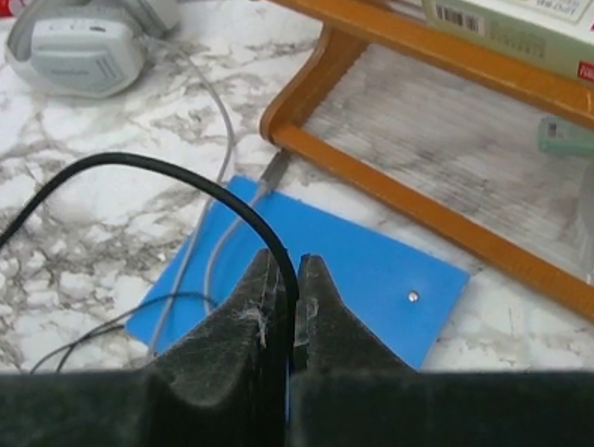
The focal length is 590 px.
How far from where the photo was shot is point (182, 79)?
1.987 feet

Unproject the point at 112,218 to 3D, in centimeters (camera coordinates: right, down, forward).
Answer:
(-16.9, -0.5, 55.0)

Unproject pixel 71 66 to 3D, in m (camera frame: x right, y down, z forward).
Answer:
(-0.217, -0.151, 0.570)

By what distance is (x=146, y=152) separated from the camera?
0.57 metres

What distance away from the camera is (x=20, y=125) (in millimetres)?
651

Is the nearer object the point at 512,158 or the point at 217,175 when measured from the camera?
the point at 512,158

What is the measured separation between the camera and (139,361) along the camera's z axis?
1.563 feet

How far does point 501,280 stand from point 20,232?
44.4cm

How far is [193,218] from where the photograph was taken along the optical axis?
522mm

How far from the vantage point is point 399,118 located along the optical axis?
499 mm

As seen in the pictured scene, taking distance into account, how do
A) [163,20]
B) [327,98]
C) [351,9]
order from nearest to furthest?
[351,9], [327,98], [163,20]

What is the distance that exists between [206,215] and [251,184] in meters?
0.05

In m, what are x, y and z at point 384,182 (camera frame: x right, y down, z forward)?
(0.068, -0.032, 0.451)

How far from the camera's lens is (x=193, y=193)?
1.756ft

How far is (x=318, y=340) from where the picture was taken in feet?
0.29

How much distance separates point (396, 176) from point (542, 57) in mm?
194

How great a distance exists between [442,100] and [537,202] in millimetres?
122

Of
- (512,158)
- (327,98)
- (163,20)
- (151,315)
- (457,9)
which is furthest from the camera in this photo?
(163,20)

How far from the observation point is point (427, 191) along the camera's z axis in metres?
0.46

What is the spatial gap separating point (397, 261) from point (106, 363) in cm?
24.9

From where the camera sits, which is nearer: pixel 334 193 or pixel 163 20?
pixel 334 193

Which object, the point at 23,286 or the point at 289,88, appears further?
the point at 23,286
